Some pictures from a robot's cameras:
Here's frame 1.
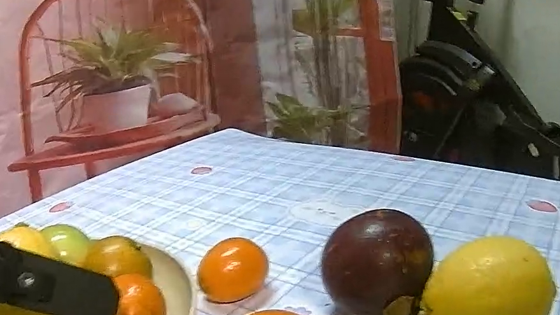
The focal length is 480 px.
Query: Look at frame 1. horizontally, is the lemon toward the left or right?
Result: Right.
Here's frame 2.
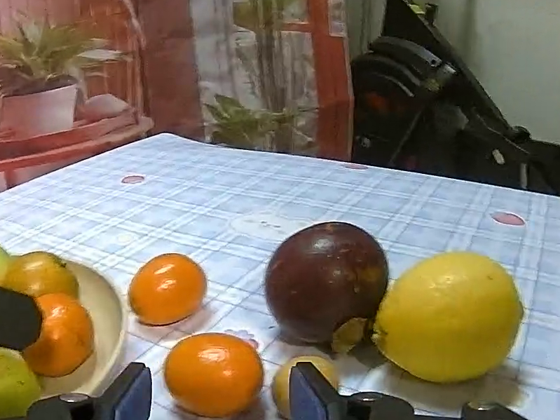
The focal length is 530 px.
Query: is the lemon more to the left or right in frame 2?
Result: Right.
